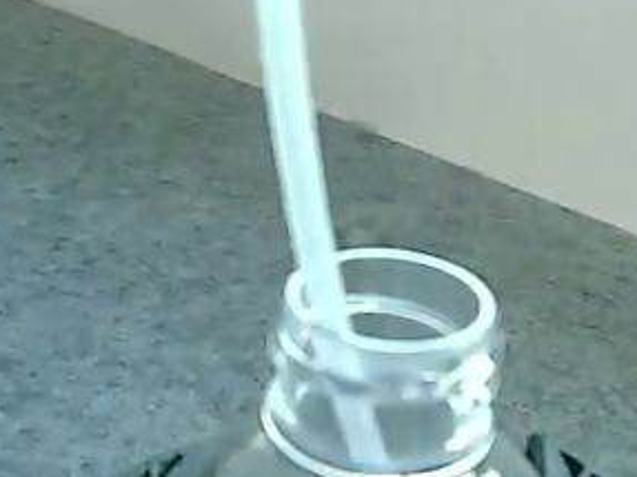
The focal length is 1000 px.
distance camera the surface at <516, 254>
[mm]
455 millimetres

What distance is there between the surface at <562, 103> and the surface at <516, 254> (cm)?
8.2 centimetres

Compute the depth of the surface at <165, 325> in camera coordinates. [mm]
380 millimetres

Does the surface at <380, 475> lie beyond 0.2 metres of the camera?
No

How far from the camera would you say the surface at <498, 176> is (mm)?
517 millimetres

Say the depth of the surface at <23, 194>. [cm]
44.5 centimetres

